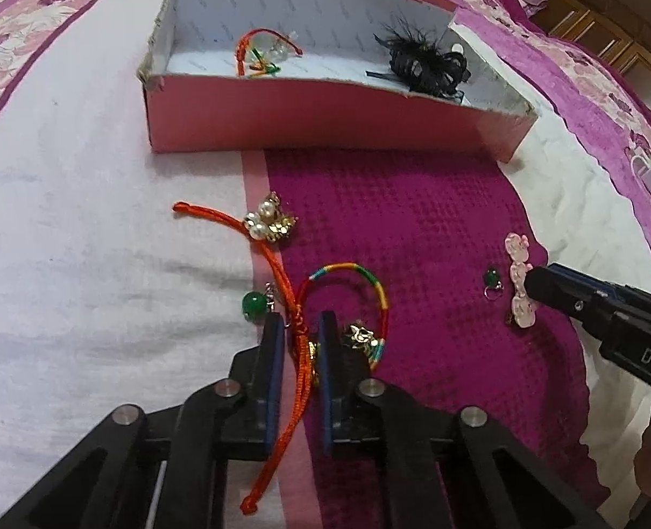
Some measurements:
Input: Distance from camera to the green bead earring at (254, 304): does it exceed 24 centimeters? True or false?
Output: False.
Input: How far does the bed at (36, 234) lie from the point of view of this shot? Answer in a sentence.
Output: The distance between the camera and the bed at (36, 234) comes out to 10.4 centimeters.
Input: In the actual world, the green bead earring at (254, 304) is how far from the gold charm at (361, 337)? Answer in a sentence.
Output: The 3D distance between the green bead earring at (254, 304) and the gold charm at (361, 337) comes to 4.2 centimeters.
Input: Checking: how far is the pink box at (332, 121) from my camera right now? Answer in a sentence.
Output: Seen from the camera, the pink box at (332, 121) lies at a depth of 16.0 centimeters.
Input: Pick the nearer of the surface at (127, 196) and the surface at (285, 21). Answer in a sentence.
Output: Between the surface at (127, 196) and the surface at (285, 21), the lens is nearest to the surface at (127, 196).
